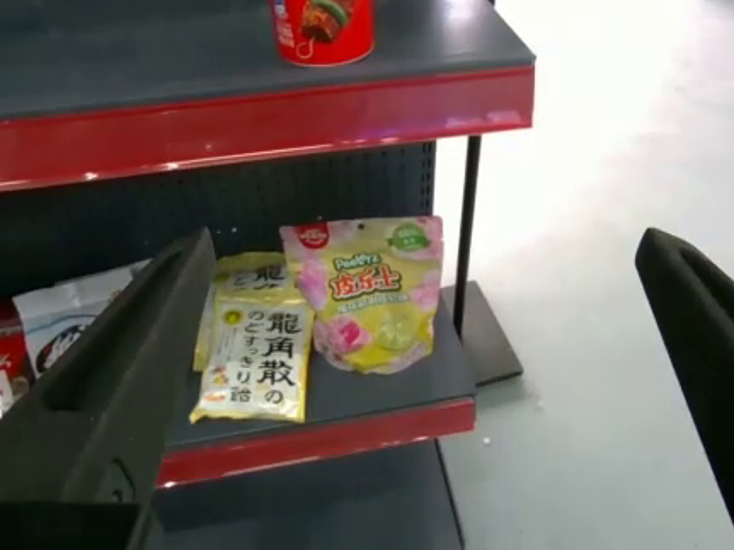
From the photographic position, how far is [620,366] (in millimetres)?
1324

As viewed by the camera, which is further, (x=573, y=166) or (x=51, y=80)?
(x=573, y=166)

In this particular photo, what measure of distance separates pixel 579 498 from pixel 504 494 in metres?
0.151

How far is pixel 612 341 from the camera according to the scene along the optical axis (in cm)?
137.5

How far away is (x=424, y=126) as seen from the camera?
363 mm

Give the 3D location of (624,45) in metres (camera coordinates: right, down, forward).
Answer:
(1.161, -1.033, 2.470)

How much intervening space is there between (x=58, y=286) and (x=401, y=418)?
0.469 metres

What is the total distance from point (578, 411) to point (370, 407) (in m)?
0.750

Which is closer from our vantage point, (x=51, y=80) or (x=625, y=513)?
(x=51, y=80)

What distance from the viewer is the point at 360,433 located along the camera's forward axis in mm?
681

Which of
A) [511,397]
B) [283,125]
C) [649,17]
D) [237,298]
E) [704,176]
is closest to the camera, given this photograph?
[283,125]

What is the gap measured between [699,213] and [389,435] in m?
1.517

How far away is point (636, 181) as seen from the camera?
1.844 meters

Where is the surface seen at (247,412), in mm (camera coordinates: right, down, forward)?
(-136, 161, 655)

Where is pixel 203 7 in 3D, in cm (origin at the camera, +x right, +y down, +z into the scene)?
(-13.0, -21.4, 44.8)

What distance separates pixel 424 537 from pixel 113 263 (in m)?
0.665

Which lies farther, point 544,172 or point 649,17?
point 649,17

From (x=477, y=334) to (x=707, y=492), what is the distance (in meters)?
0.565

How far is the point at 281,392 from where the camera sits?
0.671 meters

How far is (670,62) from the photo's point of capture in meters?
2.360

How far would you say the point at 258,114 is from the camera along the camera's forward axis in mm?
342

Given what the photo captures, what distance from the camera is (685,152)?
1.951m

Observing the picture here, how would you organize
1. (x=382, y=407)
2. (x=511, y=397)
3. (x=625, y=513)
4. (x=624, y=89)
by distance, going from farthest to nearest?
(x=624, y=89)
(x=511, y=397)
(x=625, y=513)
(x=382, y=407)
